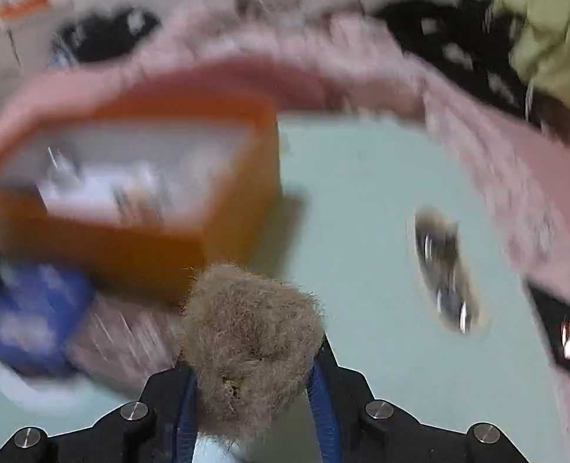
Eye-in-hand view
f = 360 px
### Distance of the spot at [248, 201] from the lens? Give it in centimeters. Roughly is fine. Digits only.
20

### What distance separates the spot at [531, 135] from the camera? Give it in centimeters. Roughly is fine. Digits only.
73

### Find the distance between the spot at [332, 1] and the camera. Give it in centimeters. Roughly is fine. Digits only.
110

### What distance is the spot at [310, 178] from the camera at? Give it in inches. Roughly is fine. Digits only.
11

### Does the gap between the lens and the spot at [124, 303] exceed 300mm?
No.

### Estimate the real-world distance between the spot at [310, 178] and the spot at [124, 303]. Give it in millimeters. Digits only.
169

